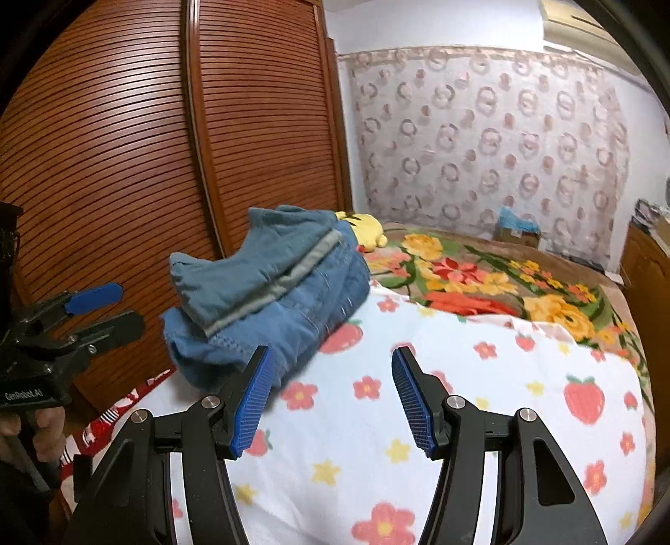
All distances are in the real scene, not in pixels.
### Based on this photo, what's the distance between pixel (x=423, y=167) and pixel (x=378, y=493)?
about 1.96 metres

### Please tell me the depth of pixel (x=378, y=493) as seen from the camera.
about 0.18 metres

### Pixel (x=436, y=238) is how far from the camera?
about 1.22 metres

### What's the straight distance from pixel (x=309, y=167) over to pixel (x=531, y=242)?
about 1.45 metres

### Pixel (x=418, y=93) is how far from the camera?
about 1.43 metres

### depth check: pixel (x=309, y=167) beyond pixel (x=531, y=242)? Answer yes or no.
no

